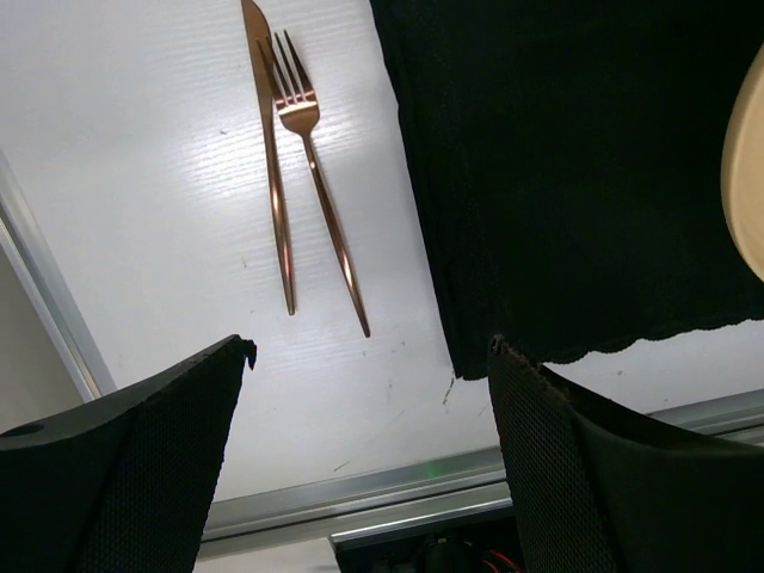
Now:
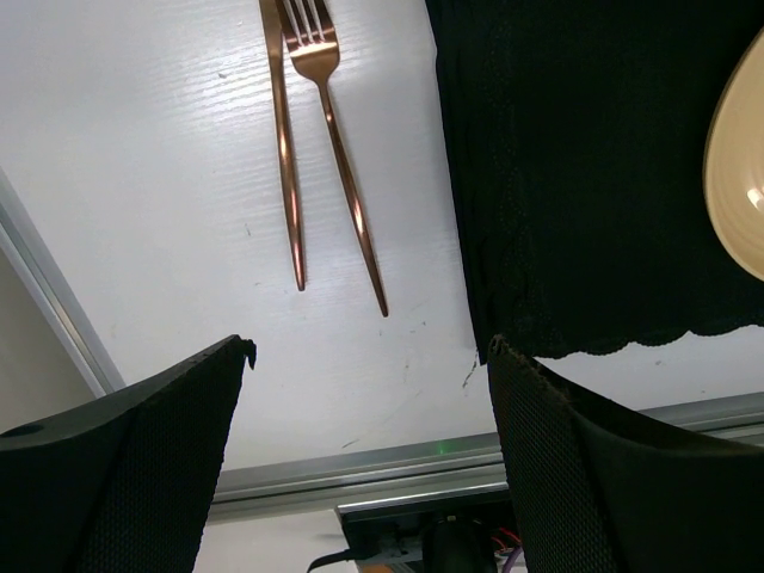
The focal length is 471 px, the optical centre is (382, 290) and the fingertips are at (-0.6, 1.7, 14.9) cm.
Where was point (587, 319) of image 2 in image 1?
[550, 330]
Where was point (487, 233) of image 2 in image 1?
[452, 254]
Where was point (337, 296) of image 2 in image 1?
[323, 320]
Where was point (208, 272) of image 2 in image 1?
[208, 302]
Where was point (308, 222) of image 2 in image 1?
[296, 253]
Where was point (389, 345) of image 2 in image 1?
[373, 365]
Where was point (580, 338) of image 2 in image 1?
[545, 348]
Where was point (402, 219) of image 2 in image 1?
[378, 247]
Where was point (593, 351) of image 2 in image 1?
[558, 360]
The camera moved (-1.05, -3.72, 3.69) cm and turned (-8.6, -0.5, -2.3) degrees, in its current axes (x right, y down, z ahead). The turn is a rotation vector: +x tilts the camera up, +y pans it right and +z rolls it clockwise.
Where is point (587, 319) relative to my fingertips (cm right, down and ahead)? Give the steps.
Match in image 1: (550, 330)
Lens distortion: small
Without the rotation = (550, 330) rotated by (8.6, 0.5, 2.3) degrees = (554, 266)
Parallax in y = 266 - 319 = -53 px
Pixels from centre = 266 - 290 = -24 px
Depth = (focal length · move down - pixels from centre · move ahead) / parallax = (471 · (-3.72) - (-24) · 3.69) / (-53) = (-1752.12 - (-88.56)) / (-53) = -1663.56 / (-53) = 31.4 cm
Right of the camera ≈ 13.8 cm
Down from the camera ≈ 1.9 cm
Offset = (right, down, depth) - fingertips = (13.8, 1.9, 31.4) - (-0.6, 1.7, 14.9) = (14.4, 0.2, 16.5) cm
Is that point where the fingertips would close? no
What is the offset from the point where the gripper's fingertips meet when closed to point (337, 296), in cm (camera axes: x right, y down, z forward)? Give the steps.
Match in image 1: (323, 320)
Lens distortion: small
Without the rotation = (323, 320) rotated by (8.6, 0.5, 2.3) degrees = (327, 247)
Parallax in y = 247 - 296 = -49 px
Pixels from centre = 247 - 290 = -43 px
Depth = (focal length · move down - pixels from centre · move ahead) / parallax = (471 · (-3.72) - (-43) · 3.69) / (-49) = (-1752.12 - (-158.67)) / (-49) = -1593.45 / (-49) = 32.5 cm
Right of the camera = (x - centre x) · depth / focal length = (337 - 382) · 32.5 / 471 = -3.1 cm
Down from the camera = (y - centre y) · depth / focal length = (296 - 290) · 32.5 / 471 = 0.4 cm
Offset = (right, down, depth) - fingertips = (-3.1, 0.4, 32.5) - (-0.6, 1.7, 14.9) = (-2.5, -1.3, 17.6) cm
Is that point where the fingertips would close? no
